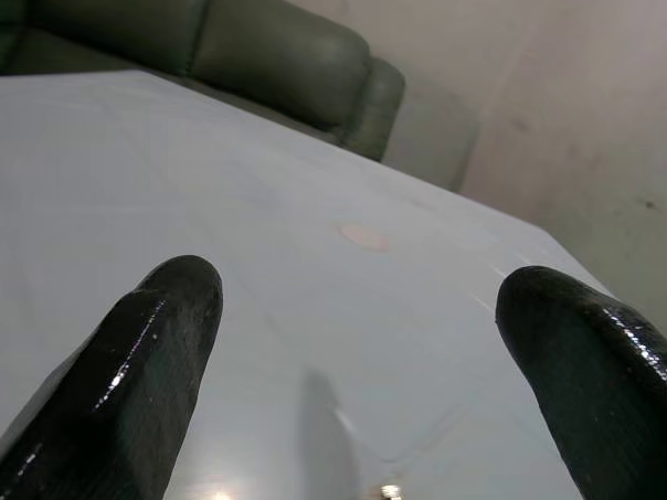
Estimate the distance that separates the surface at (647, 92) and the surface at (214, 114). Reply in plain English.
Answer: About 0.888 m.
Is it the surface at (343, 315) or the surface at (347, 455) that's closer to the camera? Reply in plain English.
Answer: The surface at (347, 455), I think.
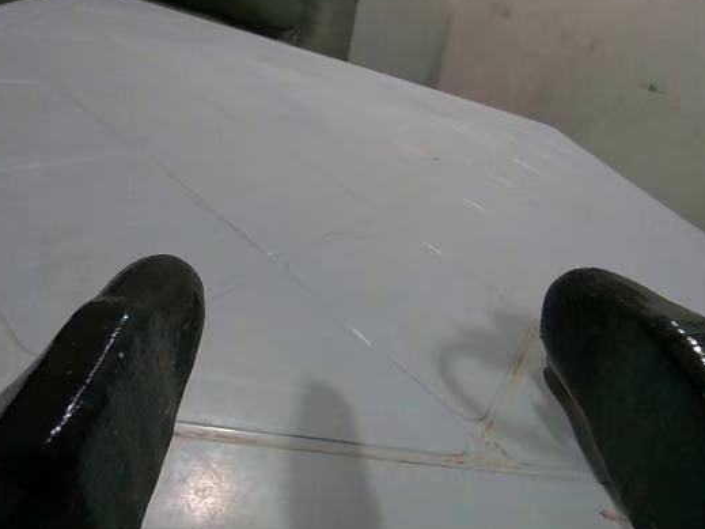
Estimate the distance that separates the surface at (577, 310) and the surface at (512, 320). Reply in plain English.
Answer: About 0.187 m.
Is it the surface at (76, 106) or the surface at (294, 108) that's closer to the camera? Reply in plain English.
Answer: The surface at (76, 106), I think.
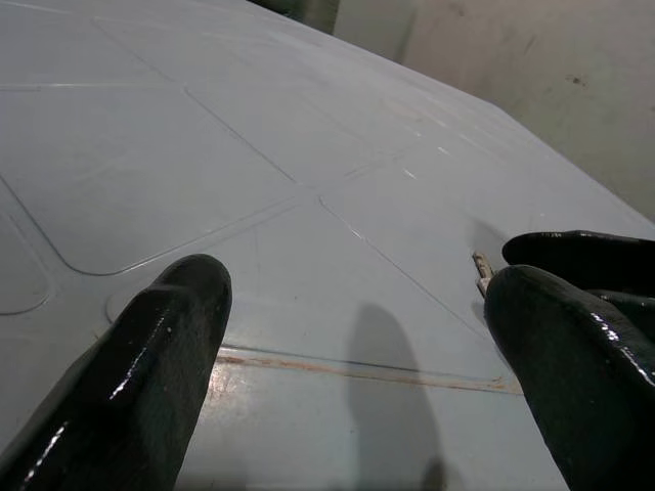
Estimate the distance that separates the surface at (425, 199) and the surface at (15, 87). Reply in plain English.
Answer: About 0.204 m.
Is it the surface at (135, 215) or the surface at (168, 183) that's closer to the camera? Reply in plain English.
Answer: The surface at (135, 215), I think.
